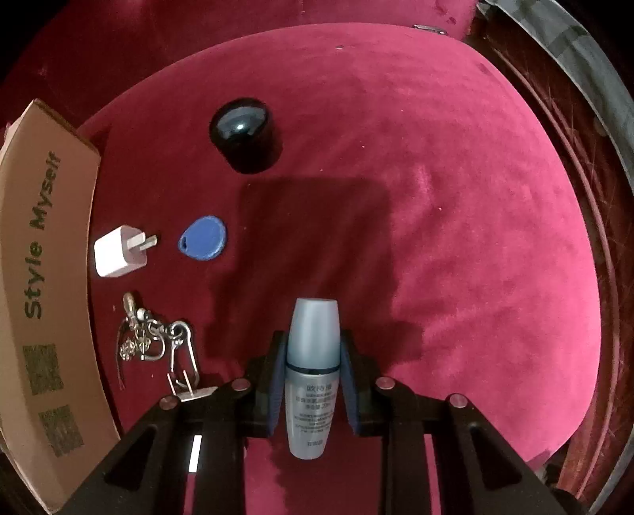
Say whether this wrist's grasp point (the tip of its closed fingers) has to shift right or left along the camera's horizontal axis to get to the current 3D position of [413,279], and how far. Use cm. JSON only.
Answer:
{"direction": "right", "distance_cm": 5.8}

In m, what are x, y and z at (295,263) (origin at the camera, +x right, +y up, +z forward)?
(-0.010, 0.006, 0.137)

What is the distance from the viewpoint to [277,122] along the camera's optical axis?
0.479 ft

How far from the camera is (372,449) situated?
0.407ft

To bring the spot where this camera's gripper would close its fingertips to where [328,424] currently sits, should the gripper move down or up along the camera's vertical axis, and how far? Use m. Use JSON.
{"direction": "down", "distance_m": 0.040}

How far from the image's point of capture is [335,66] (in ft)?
0.50

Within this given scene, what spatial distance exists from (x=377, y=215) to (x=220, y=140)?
0.10 meters

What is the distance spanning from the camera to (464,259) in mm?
136

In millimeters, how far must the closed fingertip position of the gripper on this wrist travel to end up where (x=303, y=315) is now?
30

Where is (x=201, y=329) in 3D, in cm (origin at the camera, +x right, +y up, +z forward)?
(-6.7, -3.3, 13.4)

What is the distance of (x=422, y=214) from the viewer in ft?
0.46

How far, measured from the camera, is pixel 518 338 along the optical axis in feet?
0.42

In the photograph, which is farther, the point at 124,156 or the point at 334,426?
the point at 124,156

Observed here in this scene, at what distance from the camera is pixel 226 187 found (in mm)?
142

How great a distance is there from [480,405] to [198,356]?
7.63 inches

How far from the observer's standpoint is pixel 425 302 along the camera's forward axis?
13.5cm

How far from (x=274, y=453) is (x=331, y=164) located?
0.613ft

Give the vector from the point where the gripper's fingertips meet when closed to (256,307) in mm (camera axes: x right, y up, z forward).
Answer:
(-33, 18, 6)

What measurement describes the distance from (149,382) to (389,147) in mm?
230

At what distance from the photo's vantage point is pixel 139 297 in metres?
0.14

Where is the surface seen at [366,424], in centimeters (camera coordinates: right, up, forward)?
(1.6, -4.5, 6.3)

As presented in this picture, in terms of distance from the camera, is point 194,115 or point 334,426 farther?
point 194,115

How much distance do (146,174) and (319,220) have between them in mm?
142

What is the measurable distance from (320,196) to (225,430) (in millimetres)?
127
